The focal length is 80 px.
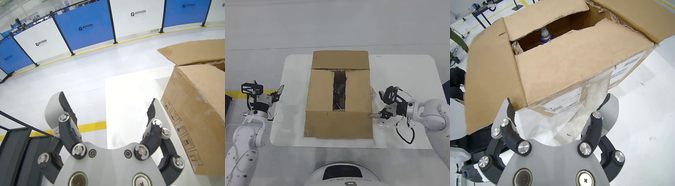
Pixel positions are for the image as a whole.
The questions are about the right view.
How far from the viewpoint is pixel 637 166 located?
184mm

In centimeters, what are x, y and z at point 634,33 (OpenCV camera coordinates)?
(13.9, -10.6, 13.8)

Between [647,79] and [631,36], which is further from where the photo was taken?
[647,79]

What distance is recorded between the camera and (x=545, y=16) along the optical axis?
0.21 metres

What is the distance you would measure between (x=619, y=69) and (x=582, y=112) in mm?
159

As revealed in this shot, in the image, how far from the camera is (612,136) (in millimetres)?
221

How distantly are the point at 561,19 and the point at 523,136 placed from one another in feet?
1.41

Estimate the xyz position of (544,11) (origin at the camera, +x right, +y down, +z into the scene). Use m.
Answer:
(-0.035, -0.217, 0.216)

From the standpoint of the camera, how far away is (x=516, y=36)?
0.666 feet

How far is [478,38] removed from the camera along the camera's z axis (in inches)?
8.85

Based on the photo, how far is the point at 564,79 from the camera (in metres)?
0.14

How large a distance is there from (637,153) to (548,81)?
28.5 cm

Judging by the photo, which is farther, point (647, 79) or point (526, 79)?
point (647, 79)

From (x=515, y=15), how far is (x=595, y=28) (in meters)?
0.23

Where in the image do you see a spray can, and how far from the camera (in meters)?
[545, 37], 0.255 meters

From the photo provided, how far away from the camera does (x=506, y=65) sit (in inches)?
6.54

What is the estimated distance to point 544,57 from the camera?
16.2 cm

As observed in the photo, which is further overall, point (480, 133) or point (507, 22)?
point (480, 133)
